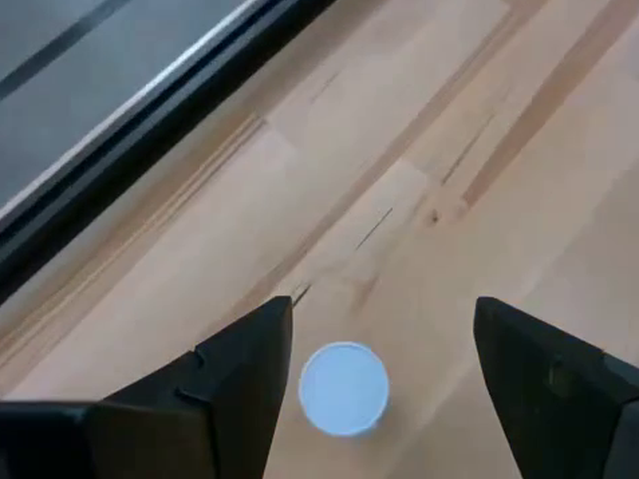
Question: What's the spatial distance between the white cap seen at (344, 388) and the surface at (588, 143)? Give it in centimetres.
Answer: 17.4 centimetres

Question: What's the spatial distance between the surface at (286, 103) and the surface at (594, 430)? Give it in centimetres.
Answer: 21.1 centimetres

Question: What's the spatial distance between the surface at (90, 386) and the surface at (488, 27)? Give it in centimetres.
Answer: 27.2 centimetres

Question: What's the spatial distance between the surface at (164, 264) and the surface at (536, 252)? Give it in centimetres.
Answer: 17.5 centimetres

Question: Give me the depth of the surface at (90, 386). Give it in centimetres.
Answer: 19.9 centimetres

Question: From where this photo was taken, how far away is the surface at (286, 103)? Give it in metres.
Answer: 0.236 metres

